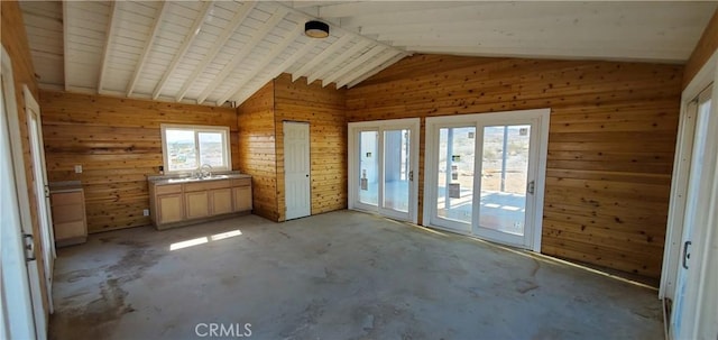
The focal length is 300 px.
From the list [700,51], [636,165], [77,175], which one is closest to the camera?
[700,51]

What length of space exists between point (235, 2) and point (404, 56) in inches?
121

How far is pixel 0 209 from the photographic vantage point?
5.09 feet

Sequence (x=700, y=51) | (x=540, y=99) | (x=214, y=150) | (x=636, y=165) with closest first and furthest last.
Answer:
(x=700, y=51)
(x=636, y=165)
(x=540, y=99)
(x=214, y=150)

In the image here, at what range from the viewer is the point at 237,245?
175 inches

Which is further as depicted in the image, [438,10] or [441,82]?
[441,82]

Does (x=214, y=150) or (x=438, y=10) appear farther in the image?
(x=214, y=150)

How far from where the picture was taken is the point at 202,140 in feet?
20.0

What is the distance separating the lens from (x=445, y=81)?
193 inches

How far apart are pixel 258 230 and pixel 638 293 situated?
510 cm

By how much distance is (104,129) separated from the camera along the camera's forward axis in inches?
199

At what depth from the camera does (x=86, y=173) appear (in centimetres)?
493

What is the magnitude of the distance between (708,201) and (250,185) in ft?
20.4

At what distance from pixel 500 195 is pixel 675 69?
2343 millimetres

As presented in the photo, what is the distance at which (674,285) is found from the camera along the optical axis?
2803 mm

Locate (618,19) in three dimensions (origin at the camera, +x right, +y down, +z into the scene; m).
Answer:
(2.09, -1.21, 2.39)

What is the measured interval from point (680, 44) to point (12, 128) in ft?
17.0

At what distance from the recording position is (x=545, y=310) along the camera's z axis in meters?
2.77

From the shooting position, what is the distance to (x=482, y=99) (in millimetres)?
4523

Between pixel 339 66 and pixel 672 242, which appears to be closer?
pixel 672 242

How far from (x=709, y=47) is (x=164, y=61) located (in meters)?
5.78

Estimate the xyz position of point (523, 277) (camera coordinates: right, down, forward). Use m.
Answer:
(1.89, 1.24, 3.41)

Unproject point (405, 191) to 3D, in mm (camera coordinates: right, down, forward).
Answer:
(933, 427, 5953)
